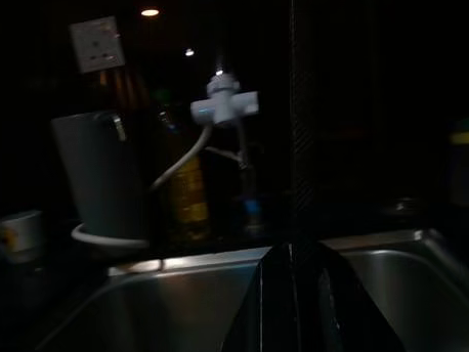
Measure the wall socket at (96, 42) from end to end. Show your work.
Actual span: about 8.0 cm
Opposite edges: (92, 20), (102, 69)
Span in pixels = sqrt((102 - 92)^2 + (69 - 20)^2) = 50 px
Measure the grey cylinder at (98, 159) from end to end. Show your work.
Actual span: about 19.9 cm
Opposite edges: (86, 114), (120, 237)
Span in pixels = sqrt((120 - 86)^2 + (237 - 114)^2) = 128 px
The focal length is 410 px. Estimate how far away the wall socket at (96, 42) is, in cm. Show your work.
Distance = focal length * actual span / span in pixels = 410 * 8.0 / 50 = 65.6 cm
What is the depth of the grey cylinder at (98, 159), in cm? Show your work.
Distance = focal length * actual span / span in pixels = 410 * 19.9 / 128 = 63.7 cm
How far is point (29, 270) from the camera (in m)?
0.68
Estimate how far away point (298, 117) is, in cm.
8.7
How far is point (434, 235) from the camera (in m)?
0.59
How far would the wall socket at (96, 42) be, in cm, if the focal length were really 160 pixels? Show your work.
Distance = focal length * actual span / span in pixels = 160 * 8.0 / 50 = 25.6 cm
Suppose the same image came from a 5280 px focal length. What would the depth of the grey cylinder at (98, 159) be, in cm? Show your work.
Distance = focal length * actual span / span in pixels = 5280 * 19.9 / 128 = 820.9 cm
